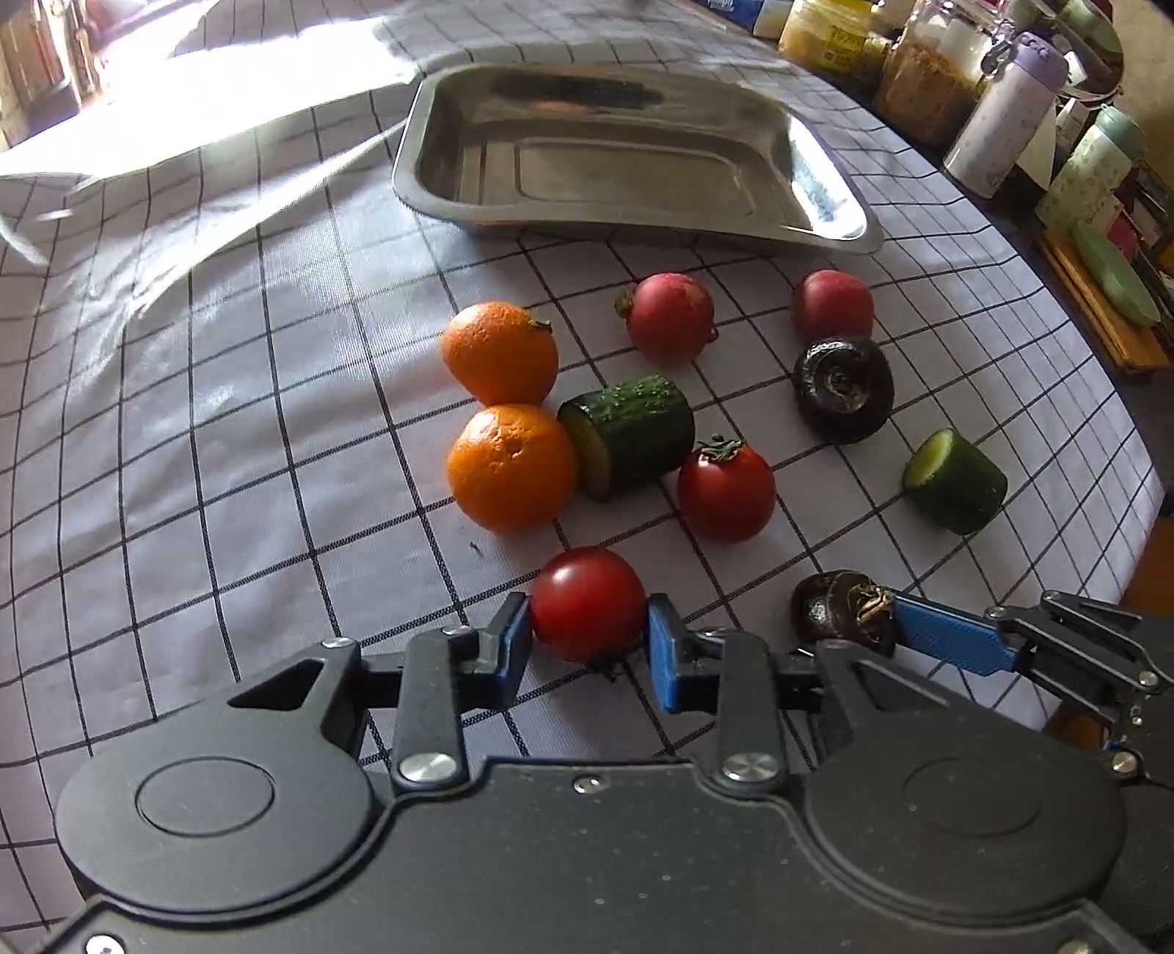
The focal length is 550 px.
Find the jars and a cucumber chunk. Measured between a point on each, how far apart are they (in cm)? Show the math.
Jars: pixel (928, 70), depth: about 33.8 cm
Cucumber chunk: pixel (630, 434), depth: about 16.4 cm
Offset in the image plane: about 48.7 cm
Depth offset = 33.8 - 16.4 = 17.4 cm
Distance = sqrt(offset in the image plane^2 + depth offset^2) = sqrt(48.7^2 + 17.4^2) = 51.7 cm
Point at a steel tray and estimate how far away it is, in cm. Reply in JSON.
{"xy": [630, 158], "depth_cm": 28.8}
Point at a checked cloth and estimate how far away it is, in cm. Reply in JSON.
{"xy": [219, 410], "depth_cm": 18.1}
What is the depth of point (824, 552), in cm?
19.2
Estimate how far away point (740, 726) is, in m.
0.069
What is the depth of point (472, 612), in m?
0.166
